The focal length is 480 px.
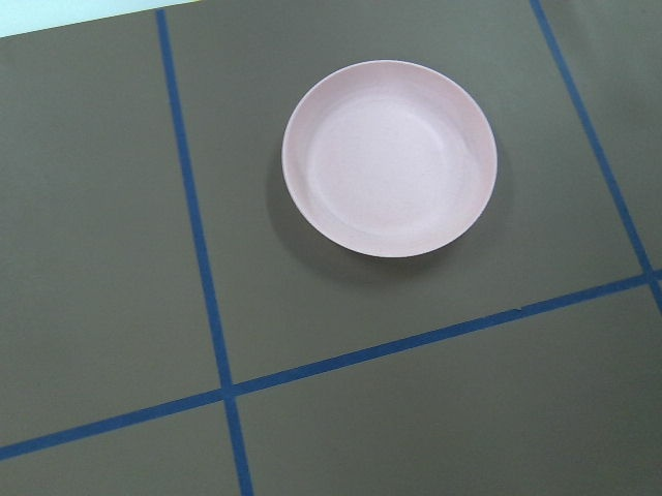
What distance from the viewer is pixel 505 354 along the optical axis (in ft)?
1.428

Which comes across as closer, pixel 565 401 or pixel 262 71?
pixel 565 401

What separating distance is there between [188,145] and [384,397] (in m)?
0.303

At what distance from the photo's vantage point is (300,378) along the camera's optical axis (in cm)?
42.2

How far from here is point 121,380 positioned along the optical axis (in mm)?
415

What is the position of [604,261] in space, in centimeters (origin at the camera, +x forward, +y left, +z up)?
(46.2, -26.3, -1.1)

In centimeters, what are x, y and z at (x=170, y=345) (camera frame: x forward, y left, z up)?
(42.5, 14.2, -8.5)

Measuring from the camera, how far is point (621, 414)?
16.77 inches

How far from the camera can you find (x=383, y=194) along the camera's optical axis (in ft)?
1.519

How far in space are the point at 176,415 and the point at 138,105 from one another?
0.302m

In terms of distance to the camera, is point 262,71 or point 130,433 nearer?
point 130,433

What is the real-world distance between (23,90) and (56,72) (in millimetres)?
37

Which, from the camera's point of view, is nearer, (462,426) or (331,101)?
(462,426)

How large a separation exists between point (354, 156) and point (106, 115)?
9.88 inches

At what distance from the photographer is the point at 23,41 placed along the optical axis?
0.495m

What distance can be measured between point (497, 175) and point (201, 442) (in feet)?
1.218

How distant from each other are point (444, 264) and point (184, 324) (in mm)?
245

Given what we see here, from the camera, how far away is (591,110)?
0.503 meters

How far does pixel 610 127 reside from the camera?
49.9 cm

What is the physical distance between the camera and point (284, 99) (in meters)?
0.492

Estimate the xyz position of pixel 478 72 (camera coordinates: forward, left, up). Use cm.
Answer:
(50.9, -15.6, 18.8)
